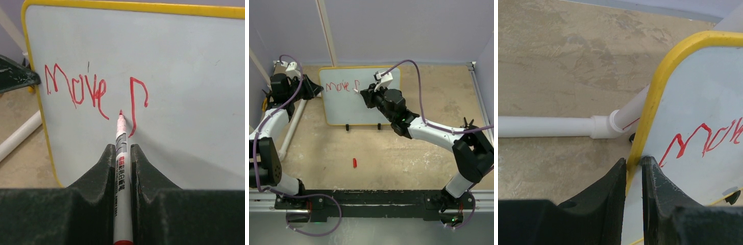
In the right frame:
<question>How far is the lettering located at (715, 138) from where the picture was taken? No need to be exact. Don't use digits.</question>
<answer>One hundred eighty-four millimetres.</answer>
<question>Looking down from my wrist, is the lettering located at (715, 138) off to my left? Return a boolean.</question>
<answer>False</answer>
